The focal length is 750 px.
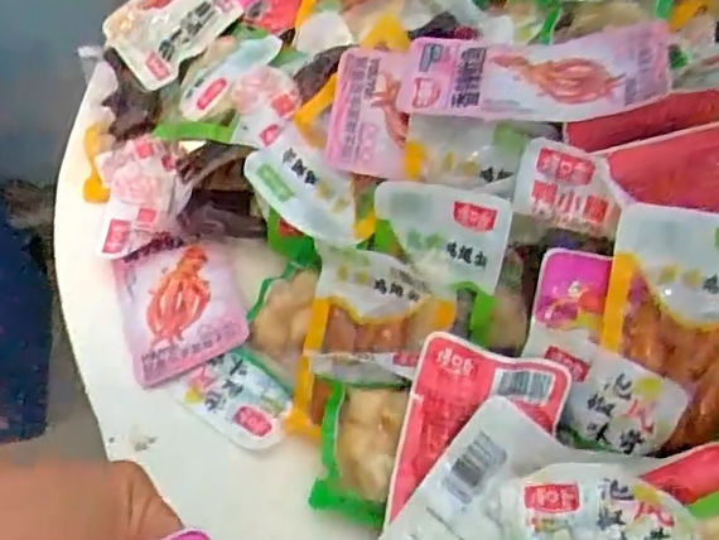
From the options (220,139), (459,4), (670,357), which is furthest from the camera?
(220,139)

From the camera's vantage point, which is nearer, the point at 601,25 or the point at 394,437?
the point at 394,437

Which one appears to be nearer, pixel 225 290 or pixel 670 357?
pixel 670 357

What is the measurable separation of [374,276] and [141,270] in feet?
0.582

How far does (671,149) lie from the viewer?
1.289 ft

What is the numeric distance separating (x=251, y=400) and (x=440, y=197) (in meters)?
0.170

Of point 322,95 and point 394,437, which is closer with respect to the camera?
point 394,437

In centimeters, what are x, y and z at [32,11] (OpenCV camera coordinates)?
(-31.3, -24.7, 72.0)

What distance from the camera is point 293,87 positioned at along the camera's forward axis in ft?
1.588

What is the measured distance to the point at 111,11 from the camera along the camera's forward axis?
686 mm

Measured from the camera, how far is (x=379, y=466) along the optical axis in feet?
1.309

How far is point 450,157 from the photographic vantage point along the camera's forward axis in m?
0.429

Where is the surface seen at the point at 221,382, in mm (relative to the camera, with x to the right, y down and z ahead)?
(-87, 71, 473)

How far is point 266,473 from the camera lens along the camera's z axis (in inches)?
17.08

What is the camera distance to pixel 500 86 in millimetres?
421

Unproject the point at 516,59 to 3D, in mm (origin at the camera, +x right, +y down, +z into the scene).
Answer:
(90, -120, 430)

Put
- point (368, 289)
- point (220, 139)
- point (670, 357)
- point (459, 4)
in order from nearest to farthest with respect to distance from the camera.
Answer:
point (670, 357) < point (368, 289) < point (459, 4) < point (220, 139)

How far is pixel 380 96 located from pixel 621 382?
209mm

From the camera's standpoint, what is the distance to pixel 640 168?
395 mm

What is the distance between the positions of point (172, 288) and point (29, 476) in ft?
0.705

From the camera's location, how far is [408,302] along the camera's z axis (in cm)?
42.8

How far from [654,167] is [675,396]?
11.9 cm

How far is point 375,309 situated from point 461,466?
0.346 feet
